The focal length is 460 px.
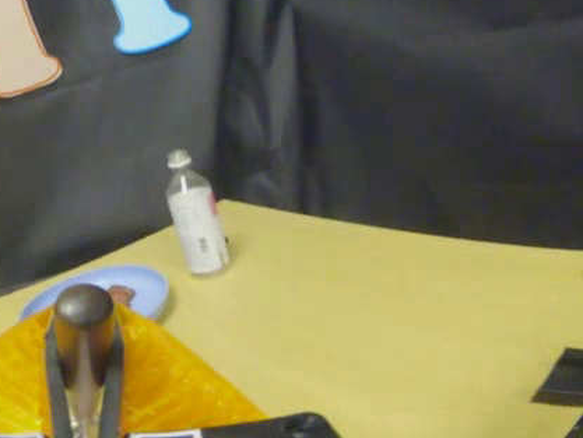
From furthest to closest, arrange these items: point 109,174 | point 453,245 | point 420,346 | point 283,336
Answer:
1. point 109,174
2. point 453,245
3. point 283,336
4. point 420,346

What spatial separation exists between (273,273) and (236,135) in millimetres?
502

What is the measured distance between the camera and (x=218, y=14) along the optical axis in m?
0.929

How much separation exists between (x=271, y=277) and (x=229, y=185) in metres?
0.460

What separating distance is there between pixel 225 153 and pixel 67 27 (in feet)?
1.541

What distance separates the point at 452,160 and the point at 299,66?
48.2 centimetres

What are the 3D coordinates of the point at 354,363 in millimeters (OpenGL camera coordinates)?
(75, -161, -435)

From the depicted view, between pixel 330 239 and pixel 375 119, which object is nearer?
pixel 330 239

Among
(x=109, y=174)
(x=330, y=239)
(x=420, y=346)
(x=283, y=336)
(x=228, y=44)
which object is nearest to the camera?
(x=420, y=346)

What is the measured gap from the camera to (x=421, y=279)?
1.831ft

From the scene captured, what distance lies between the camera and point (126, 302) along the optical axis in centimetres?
58.9

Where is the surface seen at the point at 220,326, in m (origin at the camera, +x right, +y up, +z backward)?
(-0.077, -0.150, -0.544)

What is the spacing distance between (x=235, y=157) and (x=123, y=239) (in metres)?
0.340

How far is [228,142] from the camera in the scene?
1024 millimetres

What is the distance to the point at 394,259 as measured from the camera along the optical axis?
0.627 meters

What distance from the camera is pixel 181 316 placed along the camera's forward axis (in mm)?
572

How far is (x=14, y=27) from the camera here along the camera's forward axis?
645mm

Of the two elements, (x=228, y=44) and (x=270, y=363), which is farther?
(x=228, y=44)

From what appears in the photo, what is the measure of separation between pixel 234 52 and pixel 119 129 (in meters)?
0.363

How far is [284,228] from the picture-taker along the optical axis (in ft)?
2.659

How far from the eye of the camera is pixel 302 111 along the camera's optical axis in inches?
45.82

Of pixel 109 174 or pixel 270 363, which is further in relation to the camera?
pixel 109 174

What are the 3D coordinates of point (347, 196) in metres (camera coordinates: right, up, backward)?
(0.155, 0.063, -1.254)
